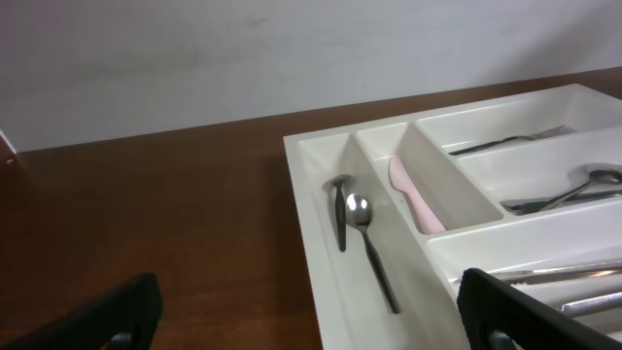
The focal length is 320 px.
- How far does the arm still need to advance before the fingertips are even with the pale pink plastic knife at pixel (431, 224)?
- Approx. 20.0cm
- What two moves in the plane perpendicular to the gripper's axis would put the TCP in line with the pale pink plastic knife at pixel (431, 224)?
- 12.3cm right, then 11.6cm down
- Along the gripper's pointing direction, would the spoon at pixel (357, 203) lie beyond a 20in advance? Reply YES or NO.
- NO
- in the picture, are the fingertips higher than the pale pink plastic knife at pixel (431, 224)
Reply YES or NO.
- NO
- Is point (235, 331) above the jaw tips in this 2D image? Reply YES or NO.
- NO
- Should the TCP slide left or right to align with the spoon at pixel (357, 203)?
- Right
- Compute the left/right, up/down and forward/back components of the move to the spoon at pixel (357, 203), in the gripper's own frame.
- 4.8cm right, then 10.3cm down, then 22.0cm forward
